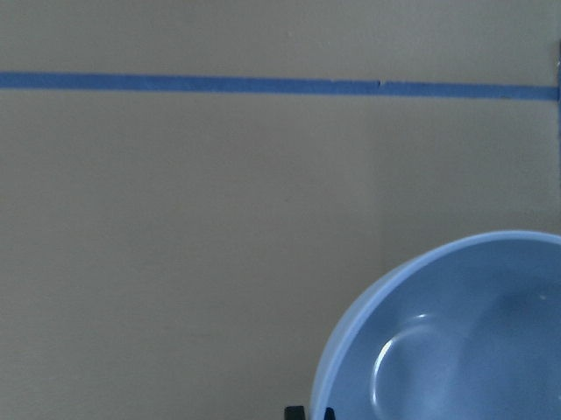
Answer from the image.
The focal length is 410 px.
Seen from the camera, the surface at (63, 299) lies at a depth of 24.1 cm.
Relative to the camera, the surface at (177, 310) sits at a depth of 24.9 cm.
The distance between the lens and the surface at (448, 77) is 27.1 cm.
The distance from the surface at (313, 329) to the surface at (63, 299) is 15.2 cm.
The distance from the camera to the surface at (177, 365) is 24.9 cm.
Looking through the camera, the surface at (3, 298) is about 23.7 cm away.
The estimated depth of the surface at (313, 329) from the camera is 25.9 cm.
